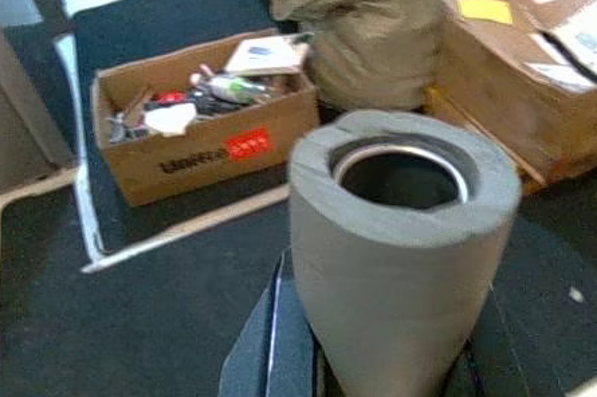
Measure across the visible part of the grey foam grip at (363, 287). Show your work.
Physical size ≈ 2.3 cm
Endpoints: (296, 265), (473, 324)
Apparent size = √((473 − 296)² + (324 − 265)²) = 187 px
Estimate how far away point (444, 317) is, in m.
0.065
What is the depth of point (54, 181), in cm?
125.3
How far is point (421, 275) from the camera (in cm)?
6.1
